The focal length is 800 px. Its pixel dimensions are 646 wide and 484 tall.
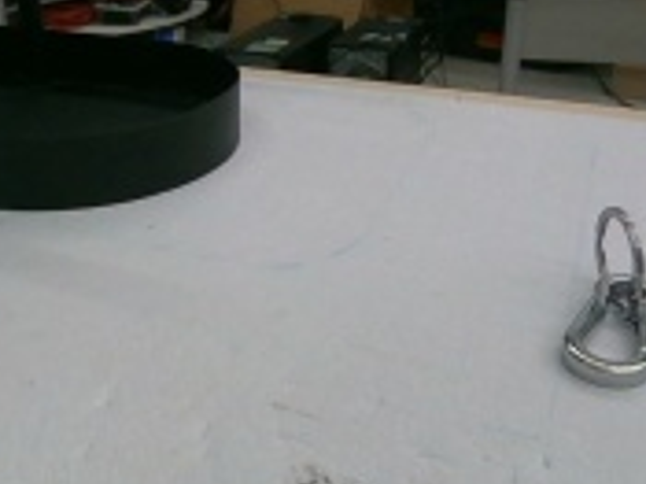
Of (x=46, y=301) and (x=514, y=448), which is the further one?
(x=46, y=301)

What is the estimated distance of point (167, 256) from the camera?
27.8cm

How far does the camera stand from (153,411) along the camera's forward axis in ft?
0.68

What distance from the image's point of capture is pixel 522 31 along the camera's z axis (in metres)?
1.73

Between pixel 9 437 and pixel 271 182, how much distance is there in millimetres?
167

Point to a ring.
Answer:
[614, 301]

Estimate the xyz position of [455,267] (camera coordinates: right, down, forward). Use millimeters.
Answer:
(44, 8, 276)

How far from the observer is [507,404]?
0.699 ft

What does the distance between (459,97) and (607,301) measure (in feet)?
0.67

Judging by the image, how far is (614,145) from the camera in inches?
14.79

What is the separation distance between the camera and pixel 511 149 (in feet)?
1.22

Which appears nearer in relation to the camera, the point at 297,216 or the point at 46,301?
the point at 46,301

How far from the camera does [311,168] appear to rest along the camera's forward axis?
34.9 cm

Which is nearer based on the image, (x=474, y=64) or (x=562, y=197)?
(x=562, y=197)

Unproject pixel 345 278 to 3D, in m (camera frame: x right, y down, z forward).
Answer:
(0.007, 0.012, 0.268)

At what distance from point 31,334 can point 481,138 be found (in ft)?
0.76

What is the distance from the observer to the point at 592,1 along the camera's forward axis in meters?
1.66

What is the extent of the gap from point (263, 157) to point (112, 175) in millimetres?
78
